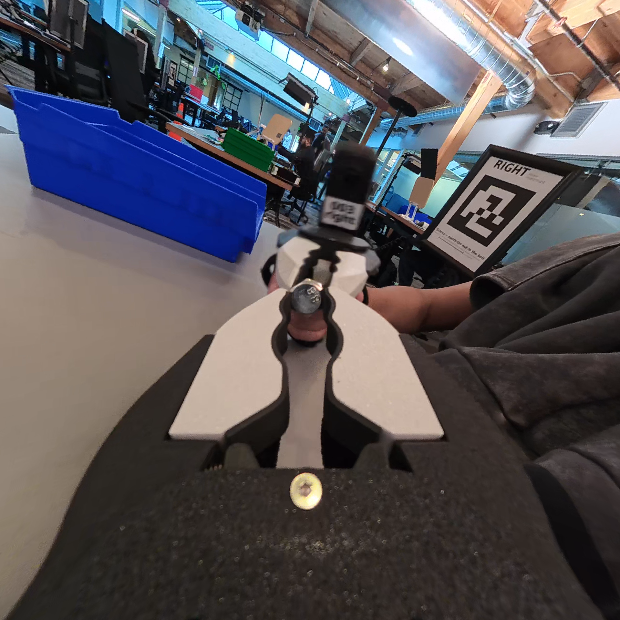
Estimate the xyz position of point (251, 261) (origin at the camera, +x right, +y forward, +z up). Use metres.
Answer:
(-0.102, 0.450, 0.085)

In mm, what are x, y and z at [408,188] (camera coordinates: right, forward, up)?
(1764, 4636, 2173)

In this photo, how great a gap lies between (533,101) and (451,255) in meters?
4.728

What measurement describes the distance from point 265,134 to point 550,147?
3.997 m

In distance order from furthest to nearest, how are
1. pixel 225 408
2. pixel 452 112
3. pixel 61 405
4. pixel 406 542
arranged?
pixel 452 112, pixel 61 405, pixel 225 408, pixel 406 542

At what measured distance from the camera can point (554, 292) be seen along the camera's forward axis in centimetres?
34.9

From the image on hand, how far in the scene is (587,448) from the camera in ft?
0.636

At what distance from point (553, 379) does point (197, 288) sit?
385 mm

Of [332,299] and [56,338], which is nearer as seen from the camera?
[332,299]

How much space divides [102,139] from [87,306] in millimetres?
218

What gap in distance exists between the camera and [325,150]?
344.3 cm

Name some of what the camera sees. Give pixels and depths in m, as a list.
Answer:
- framed black-and-white marker sign (493, 208): 0.687 m
- grey table (100, 318): 0.217 m
- blue plastic bin (140, 188): 0.337 m

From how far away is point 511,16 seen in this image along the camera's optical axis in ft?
9.887

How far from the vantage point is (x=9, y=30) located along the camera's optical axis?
2.102 meters

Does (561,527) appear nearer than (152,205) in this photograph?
Yes

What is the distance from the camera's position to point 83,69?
2.418 metres

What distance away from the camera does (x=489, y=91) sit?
10.889 feet

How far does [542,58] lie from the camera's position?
321.8 cm
